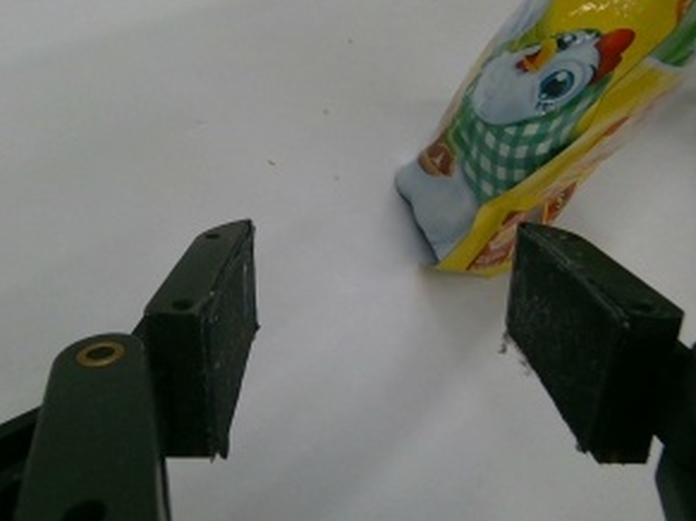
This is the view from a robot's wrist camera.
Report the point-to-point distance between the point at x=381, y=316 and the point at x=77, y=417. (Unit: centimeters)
13.4 cm
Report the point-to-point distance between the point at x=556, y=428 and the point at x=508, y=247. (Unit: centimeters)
6.6 cm
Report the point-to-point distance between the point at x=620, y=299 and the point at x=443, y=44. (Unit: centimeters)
23.2 cm
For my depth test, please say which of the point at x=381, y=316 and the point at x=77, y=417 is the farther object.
The point at x=381, y=316
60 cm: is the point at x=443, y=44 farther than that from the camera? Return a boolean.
False
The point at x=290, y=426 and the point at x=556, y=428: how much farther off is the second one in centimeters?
2.6 cm
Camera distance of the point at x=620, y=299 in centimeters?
7.7 cm
